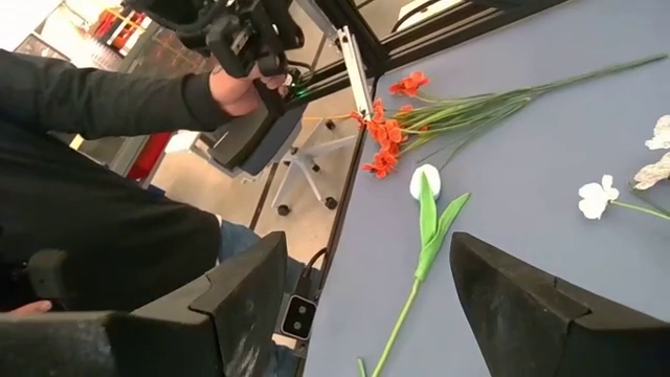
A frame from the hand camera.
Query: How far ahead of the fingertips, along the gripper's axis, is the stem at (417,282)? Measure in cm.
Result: 19.4 centimeters
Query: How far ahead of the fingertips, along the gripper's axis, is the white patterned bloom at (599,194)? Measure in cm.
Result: 15.3 centimeters
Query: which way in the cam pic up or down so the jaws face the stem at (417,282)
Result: Down
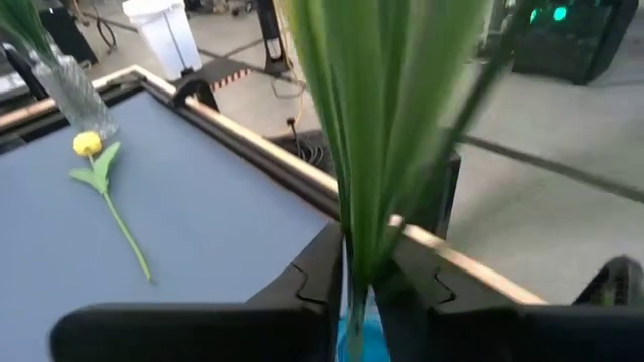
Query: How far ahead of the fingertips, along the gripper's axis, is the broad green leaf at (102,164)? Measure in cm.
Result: 31.4 centimeters
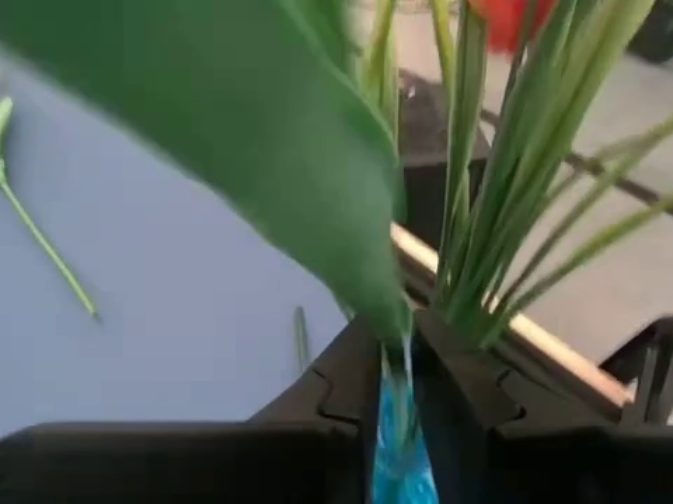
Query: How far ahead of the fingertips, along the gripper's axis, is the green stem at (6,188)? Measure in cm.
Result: 26.8 centimeters
